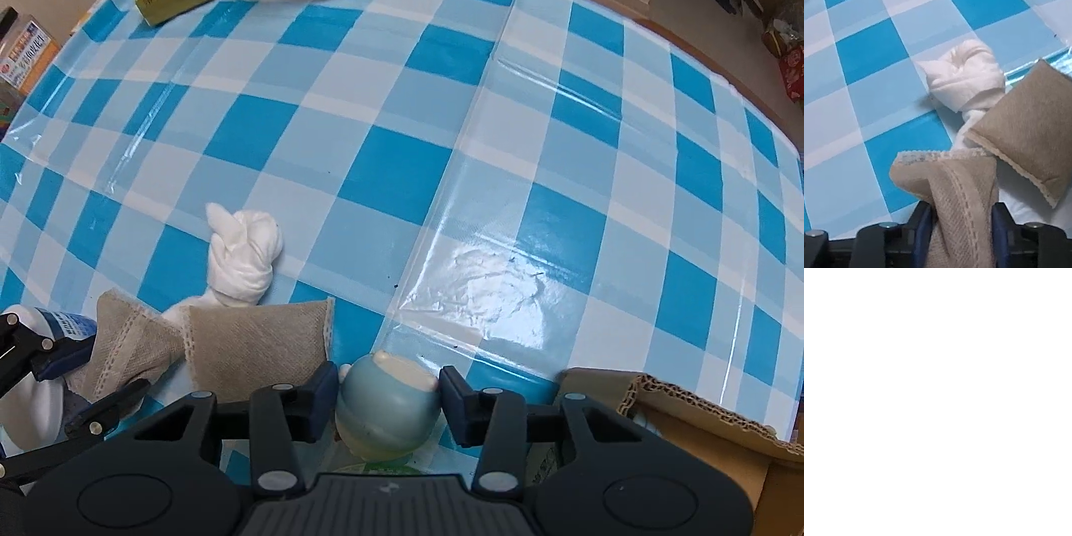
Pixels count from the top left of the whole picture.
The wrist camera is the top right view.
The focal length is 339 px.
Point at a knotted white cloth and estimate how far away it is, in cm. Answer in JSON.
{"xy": [963, 77], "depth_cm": 20.2}
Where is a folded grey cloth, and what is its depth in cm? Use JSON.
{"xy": [961, 219], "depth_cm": 12.6}
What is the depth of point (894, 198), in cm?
20.3
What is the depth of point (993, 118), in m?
0.193
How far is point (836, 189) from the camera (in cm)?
20.9
